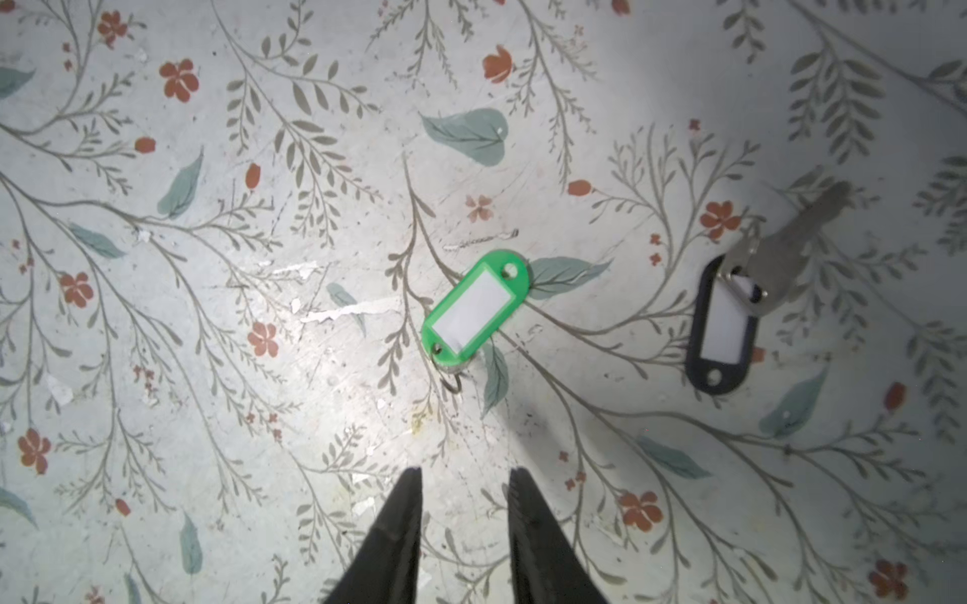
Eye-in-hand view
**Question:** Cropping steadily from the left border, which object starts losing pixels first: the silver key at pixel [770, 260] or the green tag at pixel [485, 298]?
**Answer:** The green tag

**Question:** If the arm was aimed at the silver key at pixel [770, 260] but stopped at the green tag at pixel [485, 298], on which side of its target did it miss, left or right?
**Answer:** Left

